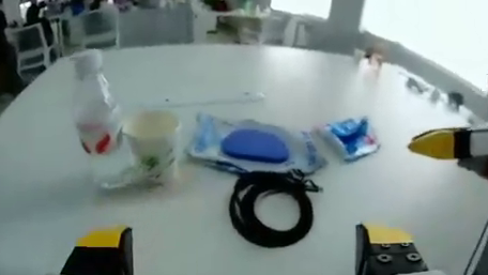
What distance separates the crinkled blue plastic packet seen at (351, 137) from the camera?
approx. 40.8 cm
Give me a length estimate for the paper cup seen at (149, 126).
approx. 8.9 cm
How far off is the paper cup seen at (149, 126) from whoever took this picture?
approx. 27.4 cm
